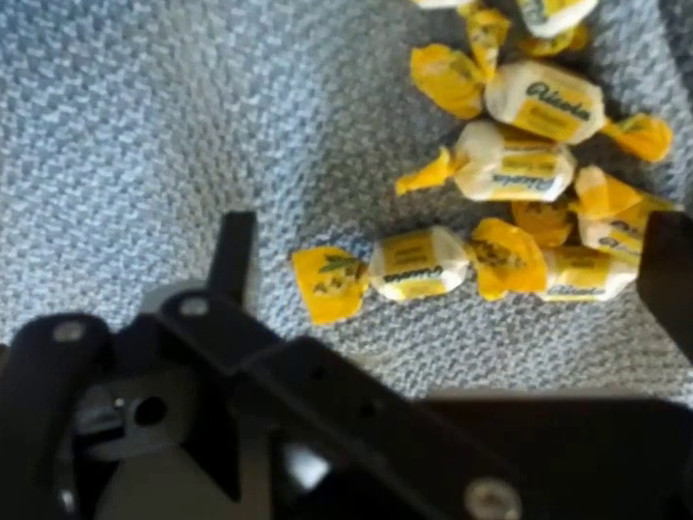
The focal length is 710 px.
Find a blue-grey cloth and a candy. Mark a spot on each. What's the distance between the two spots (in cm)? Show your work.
Blue-grey cloth: pixel (196, 93), depth ≈ 16.1 cm
Candy: pixel (509, 165), depth ≈ 15.2 cm
Difference in the image plane ≈ 7.1 cm
Depth difference = 16.1 − 15.2 = 0.9 cm
Straight-line distance = √(difference in the image plane² + depth difference²) = √(7.1² + 0.9²) = 7.2 cm
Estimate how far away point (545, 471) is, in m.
0.083
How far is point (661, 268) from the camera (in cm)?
15.1
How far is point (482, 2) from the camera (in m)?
0.139
